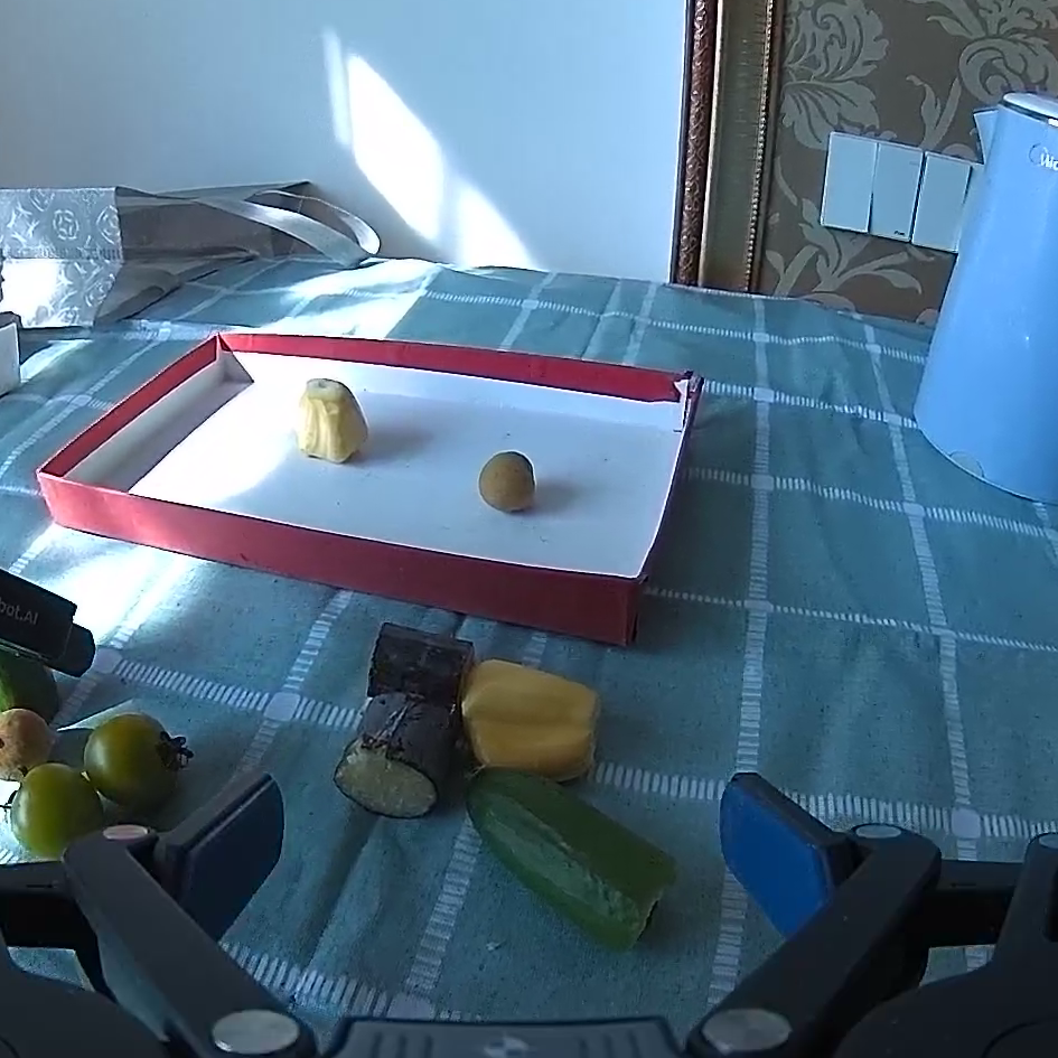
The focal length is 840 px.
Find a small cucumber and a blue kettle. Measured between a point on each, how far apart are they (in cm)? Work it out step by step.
Small cucumber: at (607, 878), depth ~ 23.2 cm
Blue kettle: at (1055, 317), depth ~ 37.9 cm
Difference in the image plane ~ 36.6 cm
Depth difference = 37.9 - 23.2 = 14.7 cm
Total distance = sqrt(difference in the image plane**2 + depth difference**2) = sqrt(36.6**2 + 14.7**2) = 39.4 cm
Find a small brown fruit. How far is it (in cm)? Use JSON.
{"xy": [507, 479], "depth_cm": 39.9}
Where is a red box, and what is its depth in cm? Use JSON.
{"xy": [196, 468], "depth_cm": 44.8}
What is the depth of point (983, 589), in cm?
36.9
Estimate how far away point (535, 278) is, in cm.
67.9
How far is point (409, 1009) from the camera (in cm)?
22.7
